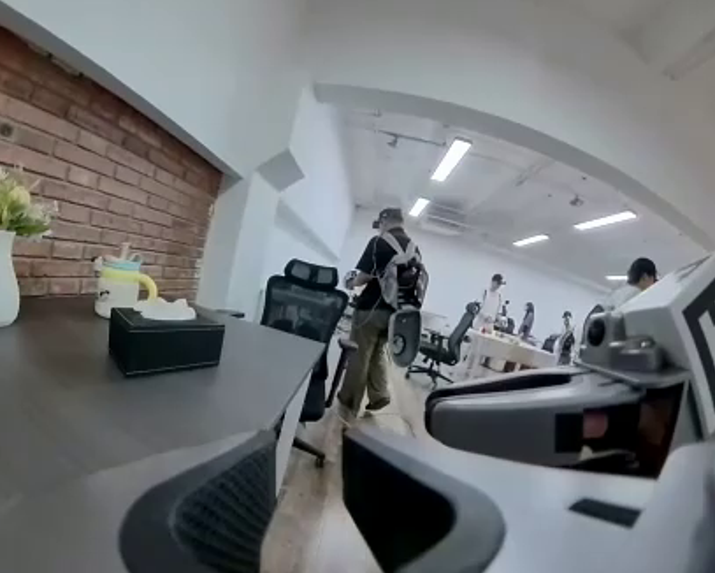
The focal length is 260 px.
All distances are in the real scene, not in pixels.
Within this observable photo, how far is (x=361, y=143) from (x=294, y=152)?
2751 millimetres

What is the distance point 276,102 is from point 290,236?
1.74 metres

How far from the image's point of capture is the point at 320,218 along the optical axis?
10.644ft

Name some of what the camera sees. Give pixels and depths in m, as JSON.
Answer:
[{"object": "small tissue box", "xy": [164, 341], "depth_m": 0.388}]

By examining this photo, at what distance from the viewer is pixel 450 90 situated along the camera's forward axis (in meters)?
1.36

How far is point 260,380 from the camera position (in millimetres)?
509

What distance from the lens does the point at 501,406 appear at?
0.11 metres

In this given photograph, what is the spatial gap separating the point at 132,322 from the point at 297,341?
1.929ft

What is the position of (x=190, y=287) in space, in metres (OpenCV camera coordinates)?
(-0.900, -0.006, 1.260)

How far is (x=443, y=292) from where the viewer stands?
5.36m

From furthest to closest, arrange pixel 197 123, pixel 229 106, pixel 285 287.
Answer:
pixel 285 287, pixel 229 106, pixel 197 123

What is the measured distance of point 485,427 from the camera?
112 mm

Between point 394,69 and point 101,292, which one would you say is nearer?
point 101,292

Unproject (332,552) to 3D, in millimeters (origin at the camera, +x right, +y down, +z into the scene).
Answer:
(-48, 1009, 732)

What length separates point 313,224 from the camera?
2.93 meters

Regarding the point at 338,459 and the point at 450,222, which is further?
the point at 450,222

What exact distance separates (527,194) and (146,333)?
204.25 inches

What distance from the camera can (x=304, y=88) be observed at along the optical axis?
1.33 meters
